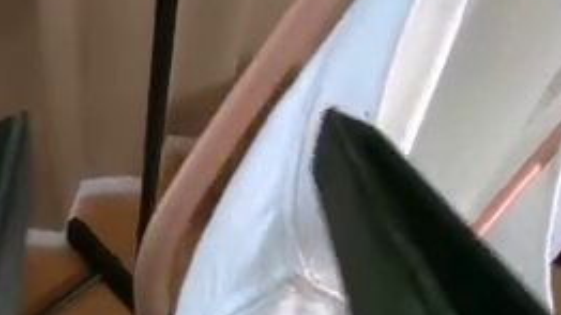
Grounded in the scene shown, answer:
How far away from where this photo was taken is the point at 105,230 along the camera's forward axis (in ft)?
4.394

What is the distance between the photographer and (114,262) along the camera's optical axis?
4.234 feet

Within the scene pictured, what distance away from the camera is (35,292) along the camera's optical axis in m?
1.226

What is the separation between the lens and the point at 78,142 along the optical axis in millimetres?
1162

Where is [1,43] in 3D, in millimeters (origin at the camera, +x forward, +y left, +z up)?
(894, 374, 155)

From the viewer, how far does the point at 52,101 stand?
103.0 cm

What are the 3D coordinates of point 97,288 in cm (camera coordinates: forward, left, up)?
(126.4, 33.9, -24.4)

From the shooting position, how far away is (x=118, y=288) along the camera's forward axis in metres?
1.272

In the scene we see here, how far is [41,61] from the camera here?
0.952 meters

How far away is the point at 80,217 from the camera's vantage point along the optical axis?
1.334m

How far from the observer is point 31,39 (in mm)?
912
